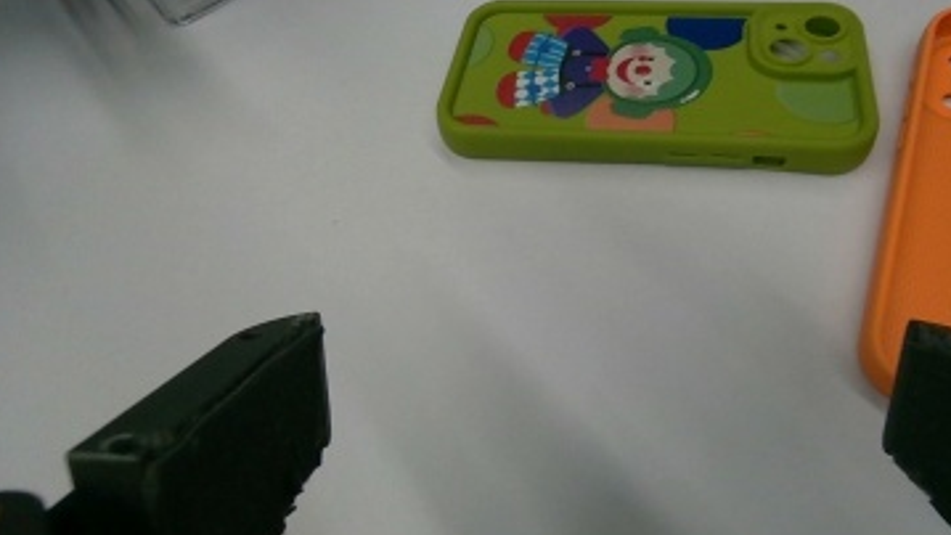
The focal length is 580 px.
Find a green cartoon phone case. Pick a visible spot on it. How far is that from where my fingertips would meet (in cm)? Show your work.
Where the fingertips would meet: pixel (594, 322), depth ≈ 11.2 cm
Green cartoon phone case: pixel (621, 83), depth ≈ 20.7 cm
Forward = object depth − fingertip depth = 20.7 − 11.2 = 9.5 cm
Right of the fingertips ≈ 1.7 cm
Down from the fingertips ≈ -8.1 cm
Distance = √(forward² + right² + down²) = √(9.5² + 1.7² + (-8.1)²) = 12.6 cm
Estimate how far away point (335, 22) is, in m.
0.266
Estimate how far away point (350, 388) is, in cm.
17.4
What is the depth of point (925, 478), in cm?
8.1
